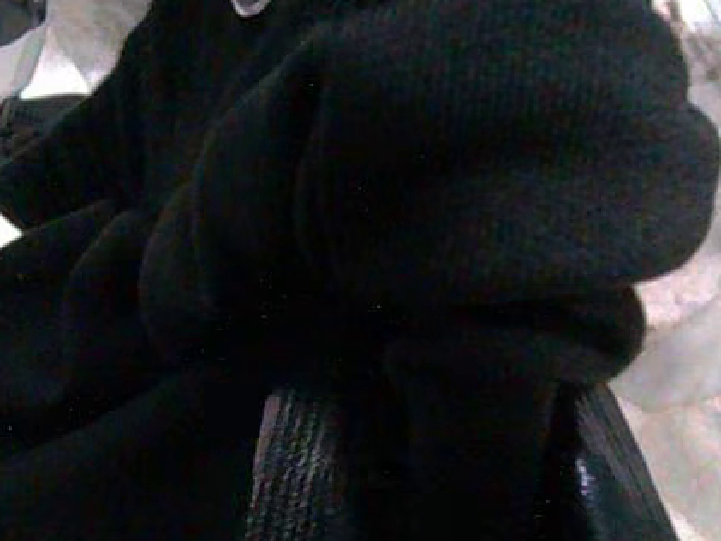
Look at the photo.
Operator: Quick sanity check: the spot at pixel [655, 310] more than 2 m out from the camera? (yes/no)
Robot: No.
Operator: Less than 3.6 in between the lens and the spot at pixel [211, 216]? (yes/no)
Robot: Yes.
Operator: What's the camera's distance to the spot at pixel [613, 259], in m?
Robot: Around 0.055 m.
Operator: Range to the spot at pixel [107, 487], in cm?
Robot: Around 10.0 cm.
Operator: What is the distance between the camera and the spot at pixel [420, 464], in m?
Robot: Around 0.062 m.
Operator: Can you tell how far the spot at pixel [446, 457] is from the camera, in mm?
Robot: Around 61 mm.
